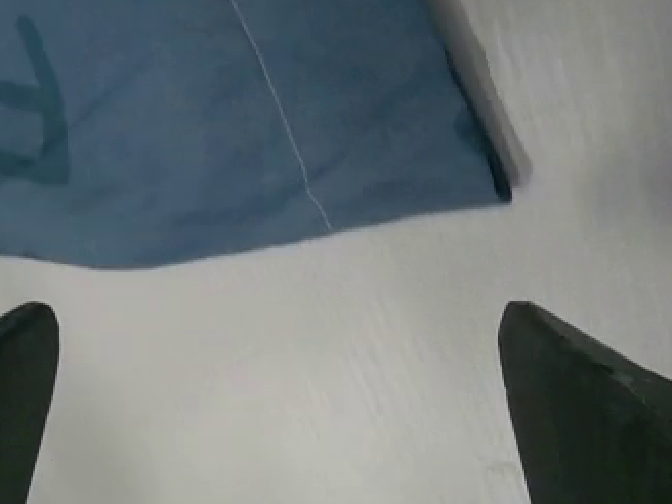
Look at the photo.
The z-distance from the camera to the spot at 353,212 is 198mm.
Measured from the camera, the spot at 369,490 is 273mm away.
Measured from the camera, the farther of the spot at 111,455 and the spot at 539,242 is the spot at 111,455.
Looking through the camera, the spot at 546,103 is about 152mm away.
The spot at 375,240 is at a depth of 199mm.
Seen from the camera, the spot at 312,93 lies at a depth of 182mm.
